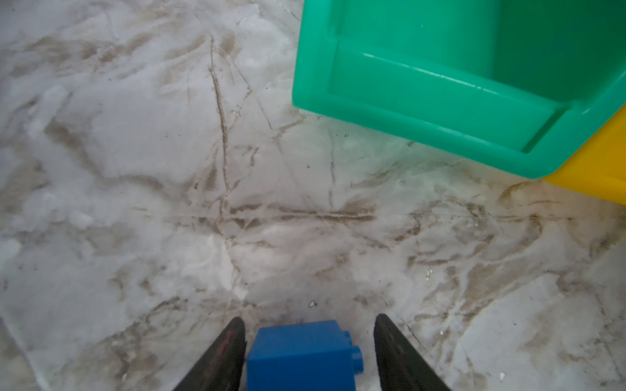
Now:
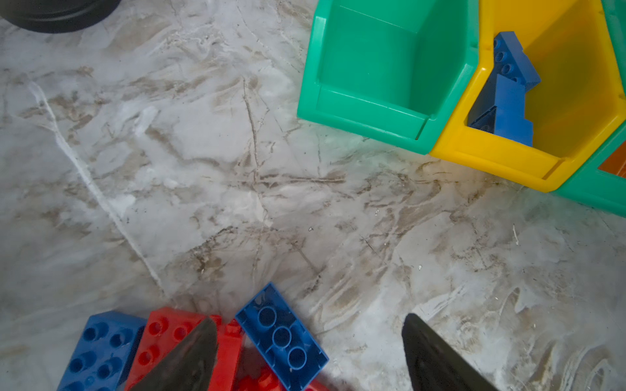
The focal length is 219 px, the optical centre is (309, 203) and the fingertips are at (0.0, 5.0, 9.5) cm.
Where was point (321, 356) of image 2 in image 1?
out of view
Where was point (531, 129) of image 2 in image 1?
out of view
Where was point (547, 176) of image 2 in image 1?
out of view
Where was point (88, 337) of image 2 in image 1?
out of view
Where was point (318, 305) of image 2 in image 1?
out of view
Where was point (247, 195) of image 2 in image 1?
[207, 241]
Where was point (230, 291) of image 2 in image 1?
out of view
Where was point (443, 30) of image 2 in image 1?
out of view
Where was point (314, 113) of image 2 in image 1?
[324, 99]
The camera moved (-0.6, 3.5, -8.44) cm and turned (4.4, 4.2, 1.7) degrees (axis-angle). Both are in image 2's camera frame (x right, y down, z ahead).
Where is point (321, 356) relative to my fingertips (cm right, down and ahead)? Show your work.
Same point in image 1: out of view, so can't triangulate
Depth by eye ≈ 15.1 cm
Right of the camera ≈ 0.9 cm
Down from the camera ≈ 9.9 cm
Offset = (right, down, depth) − fingertips = (0.9, 9.9, 15.1) − (0.0, 5.0, 9.5) = (0.9, 4.9, 5.6) cm
Between the fingers? no
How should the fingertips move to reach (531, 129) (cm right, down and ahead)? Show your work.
Same point in image 1: out of view, so can't triangulate
Depth by eye ≈ 20.4 cm
Right of the camera ≈ 20.7 cm
Down from the camera ≈ -6.5 cm
Offset = (right, down, depth) − fingertips = (20.7, -6.5, 20.4) − (0.0, 5.0, 9.5) = (20.7, -11.5, 10.9) cm
Between the fingers? no
